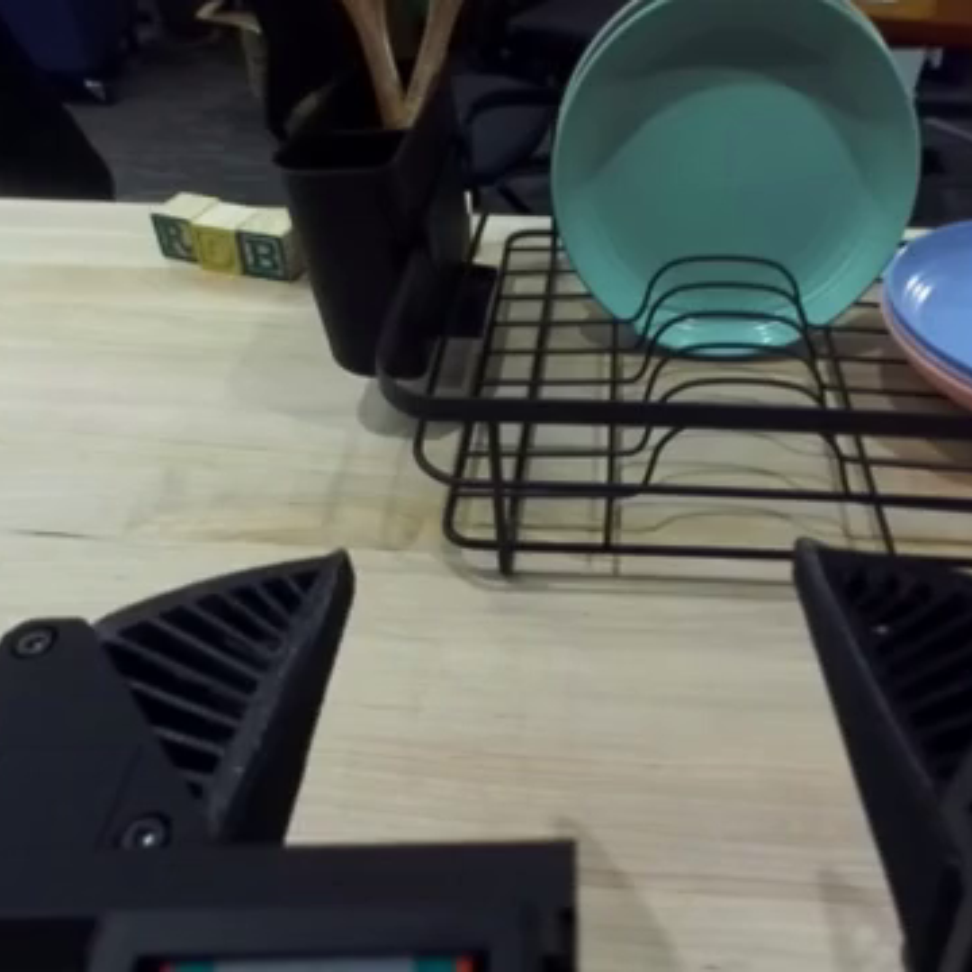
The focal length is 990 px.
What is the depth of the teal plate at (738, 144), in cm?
48.4
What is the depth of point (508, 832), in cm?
31.4
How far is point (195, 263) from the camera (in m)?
0.59
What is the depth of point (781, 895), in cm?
29.9
